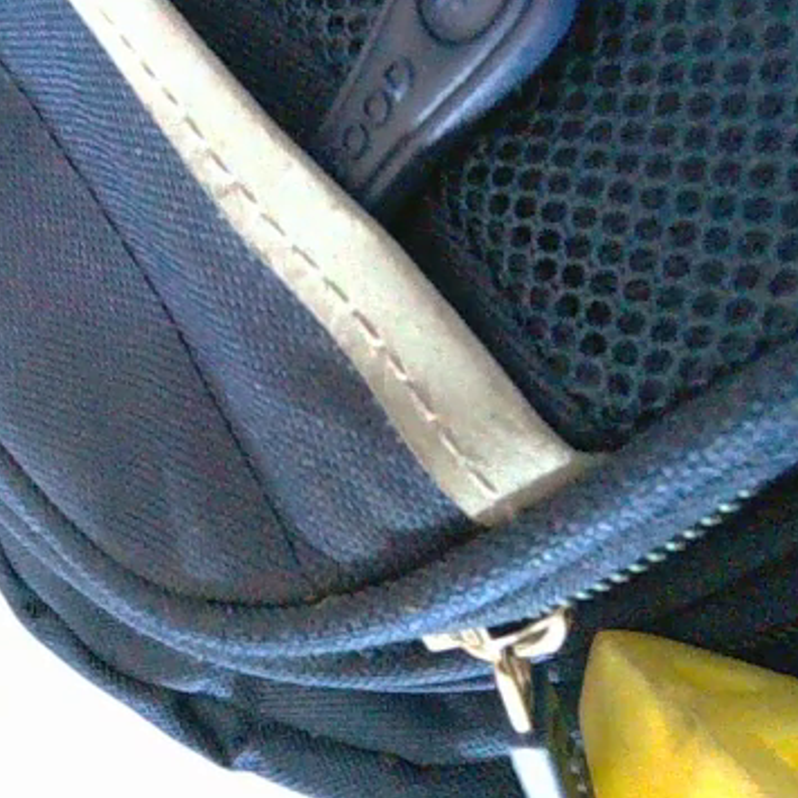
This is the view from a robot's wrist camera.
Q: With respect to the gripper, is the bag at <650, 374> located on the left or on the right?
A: right
